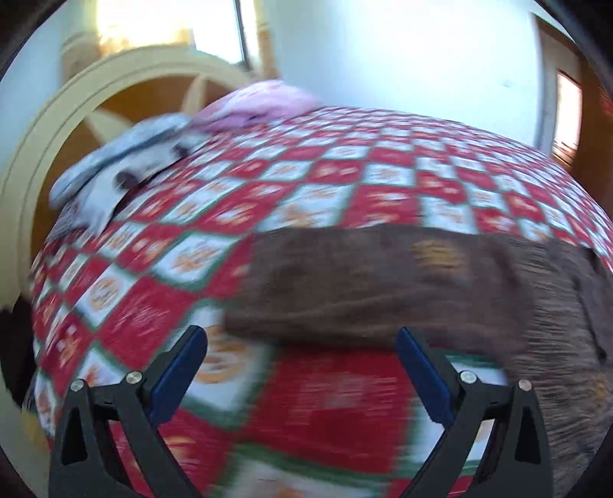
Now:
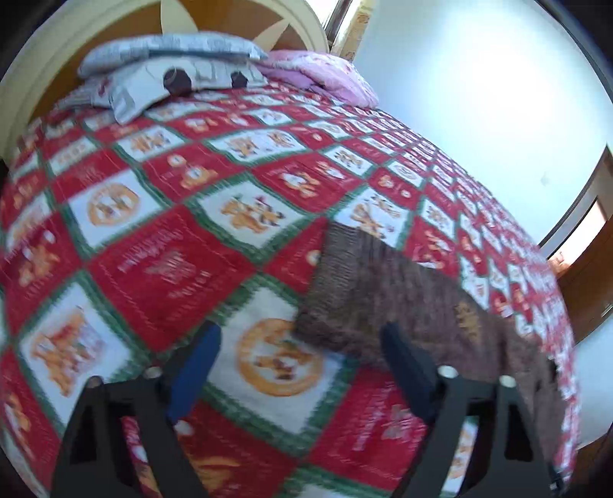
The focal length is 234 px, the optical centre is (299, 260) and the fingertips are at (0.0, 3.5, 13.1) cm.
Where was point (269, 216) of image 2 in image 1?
[207, 254]
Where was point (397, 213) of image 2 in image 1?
[337, 192]
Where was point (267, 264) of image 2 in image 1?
[204, 290]
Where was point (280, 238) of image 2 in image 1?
[214, 266]
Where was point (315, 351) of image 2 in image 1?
[245, 341]
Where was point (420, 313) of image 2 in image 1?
[361, 272]
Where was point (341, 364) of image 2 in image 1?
[270, 346]
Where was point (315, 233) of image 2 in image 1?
[242, 249]
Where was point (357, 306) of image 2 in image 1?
[278, 293]
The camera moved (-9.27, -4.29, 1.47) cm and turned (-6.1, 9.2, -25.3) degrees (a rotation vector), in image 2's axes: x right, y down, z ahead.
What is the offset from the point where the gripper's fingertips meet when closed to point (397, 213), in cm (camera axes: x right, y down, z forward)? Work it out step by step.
Same point in image 1: (337, 192)
Lens distortion: too large to triangulate
Depth: about 30.3 cm
Right of the camera: about 13.7 cm
Down from the camera: about -6.7 cm
From the fingertips = (right, down, depth) - fingertips = (13.7, -6.7, 30.3) - (0.0, 3.5, 13.1) = (13.7, -10.2, 17.2) cm
Between the fingers? no
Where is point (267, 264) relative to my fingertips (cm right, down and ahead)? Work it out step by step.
Same point in image 1: (204, 290)
Lens distortion: too large to triangulate
Depth: about 16.8 cm
Right of the camera = (x - centre x) * depth / focal length = (267 - 299) * 16.8 / 234 = -2.3 cm
Down from the camera = (y - centre y) * depth / focal length = (264 - 260) * 16.8 / 234 = 0.3 cm
From the fingertips = (right, down, depth) - fingertips = (-2.3, 0.3, 16.8) - (0.0, 3.5, 13.1) = (-2.3, -3.2, 3.7) cm
Between the fingers? no
